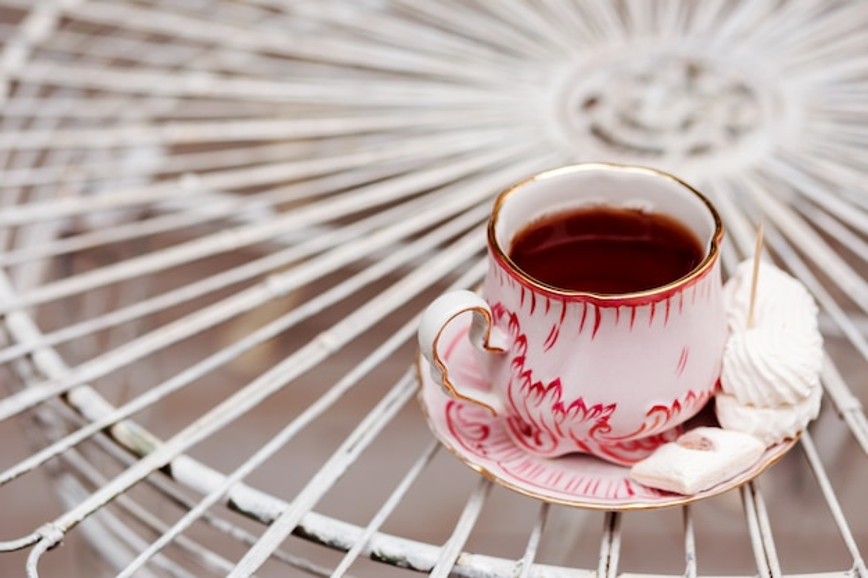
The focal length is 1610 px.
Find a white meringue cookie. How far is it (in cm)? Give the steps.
Location: (770, 355)
Edge pixels: (768, 262), (770, 444)
Apparent size = sqrt((770 - 768)^2 + (444 - 262)^2) = 182 px
True size ≈ 6.5 cm
Distance from the camera = focal length * true size / apparent size = 1610 * 6.5 / 182 = 57.5 cm
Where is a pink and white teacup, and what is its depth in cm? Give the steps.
Location: (591, 311)
Edge pixels: (524, 449), (660, 172)
Apparent size = sqrt((660 - 524)^2 + (449 - 172)^2) = 309 px
True size ≈ 11.0 cm
Distance from the camera = focal length * true size / apparent size = 1610 * 11.0 / 309 = 57.3 cm
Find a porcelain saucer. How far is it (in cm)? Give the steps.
Location: (537, 470)
Edge pixels: (423, 409), (748, 481)
Apparent size = sqrt((748 - 423)^2 + (481 - 409)^2) = 333 px
True size ≈ 12.0 cm
Distance from the camera = focal length * true size / apparent size = 1610 * 12.0 / 333 = 58.0 cm
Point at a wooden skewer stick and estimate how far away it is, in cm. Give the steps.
Location: (754, 273)
Edge pixels: (749, 327), (760, 221)
Apparent size = sqrt((760 - 749)^2 + (327 - 221)^2) = 107 px
True size ≈ 3.8 cm
Distance from the camera = focal length * true size / apparent size = 1610 * 3.8 / 107 = 57.2 cm
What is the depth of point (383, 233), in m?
0.74
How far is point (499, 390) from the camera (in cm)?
58.7
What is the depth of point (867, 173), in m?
0.77
